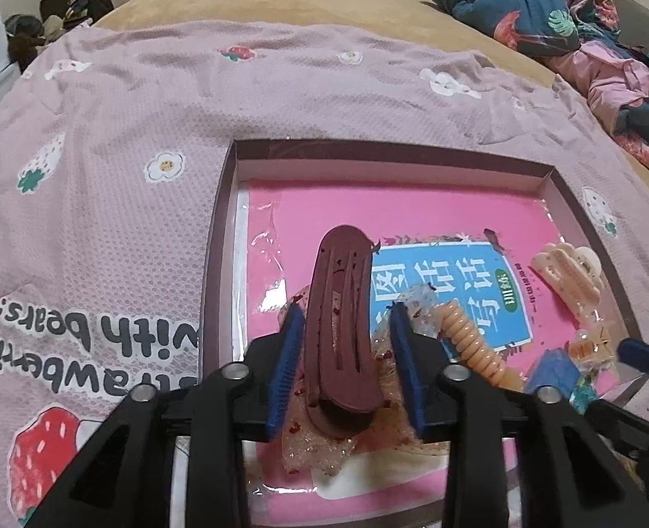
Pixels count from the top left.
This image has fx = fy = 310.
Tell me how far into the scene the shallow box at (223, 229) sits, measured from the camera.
around 176 mm
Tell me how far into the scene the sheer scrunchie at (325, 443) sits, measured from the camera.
around 117 mm
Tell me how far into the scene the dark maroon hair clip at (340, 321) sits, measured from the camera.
around 138 mm
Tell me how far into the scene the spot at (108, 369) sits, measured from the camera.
around 139 mm
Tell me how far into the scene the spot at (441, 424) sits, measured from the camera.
around 65 mm
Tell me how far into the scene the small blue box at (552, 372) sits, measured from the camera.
around 146 mm
